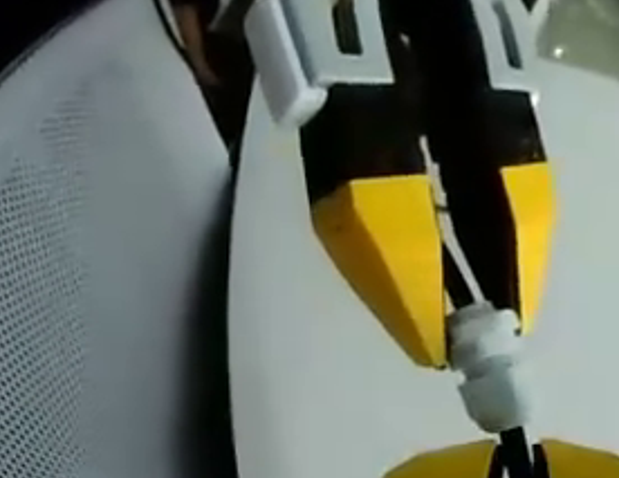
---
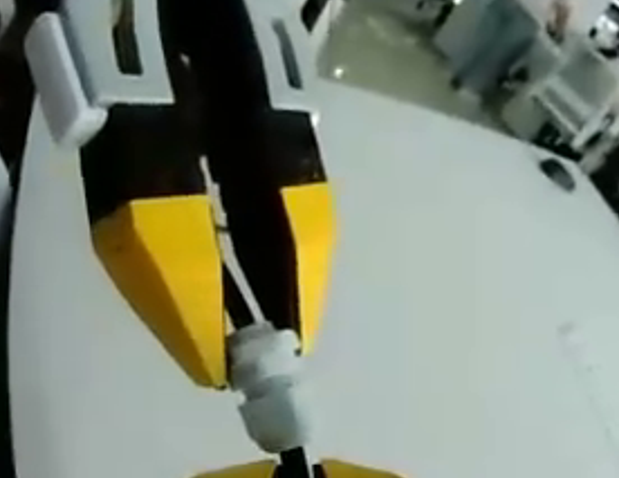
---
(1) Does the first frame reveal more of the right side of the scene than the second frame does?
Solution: no
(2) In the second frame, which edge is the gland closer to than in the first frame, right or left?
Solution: left
